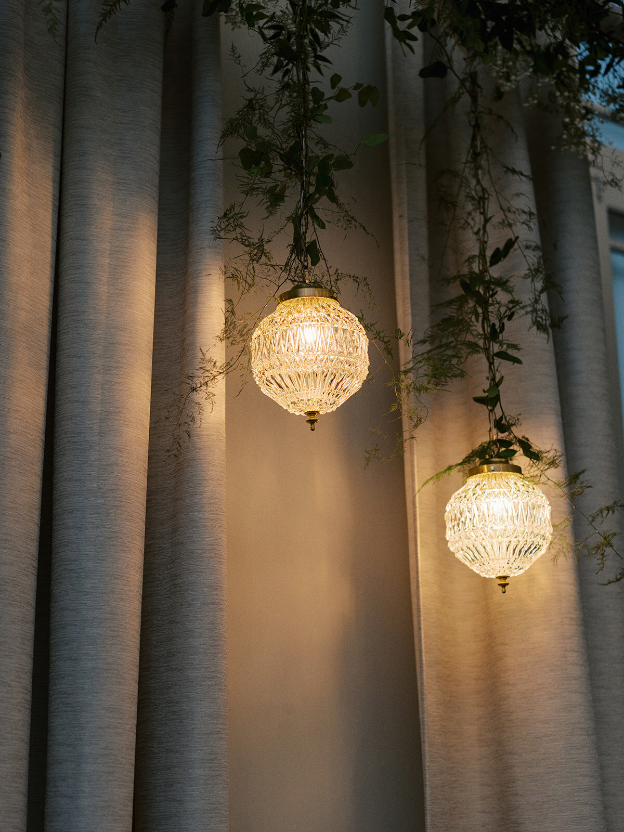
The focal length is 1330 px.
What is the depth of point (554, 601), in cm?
257.9
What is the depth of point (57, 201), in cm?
233.7
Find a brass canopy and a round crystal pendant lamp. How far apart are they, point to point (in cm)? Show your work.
Brass canopy: pixel (307, 292), depth ≈ 227.4 cm
Round crystal pendant lamp: pixel (310, 352), depth ≈ 222.8 cm
Difference in the image plane ≈ 10.5 cm
Depth difference = 227.4 − 222.8 = 4.6 cm
Total distance = √(difference in the image plane² + depth difference²) = √(10.5² + 4.6²) = 11.5 cm
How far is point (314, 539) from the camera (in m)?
2.660
